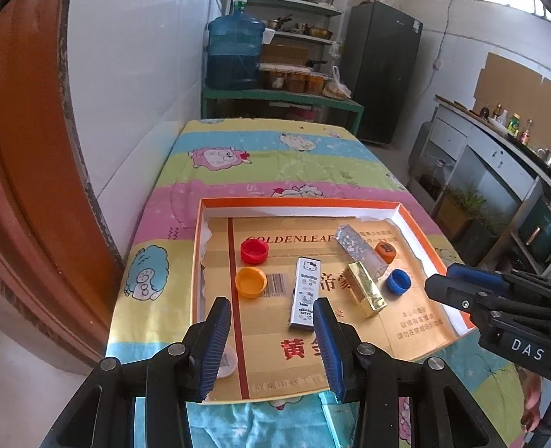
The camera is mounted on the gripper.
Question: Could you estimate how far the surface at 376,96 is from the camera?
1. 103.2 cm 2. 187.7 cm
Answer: 2

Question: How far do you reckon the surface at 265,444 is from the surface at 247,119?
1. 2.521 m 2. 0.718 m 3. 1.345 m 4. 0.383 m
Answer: 2

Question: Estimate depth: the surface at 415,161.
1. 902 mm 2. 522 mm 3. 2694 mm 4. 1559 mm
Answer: 4

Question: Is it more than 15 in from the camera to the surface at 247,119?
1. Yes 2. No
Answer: 1

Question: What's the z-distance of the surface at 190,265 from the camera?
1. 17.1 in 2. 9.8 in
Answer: 2

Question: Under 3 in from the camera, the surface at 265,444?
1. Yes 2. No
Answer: 2

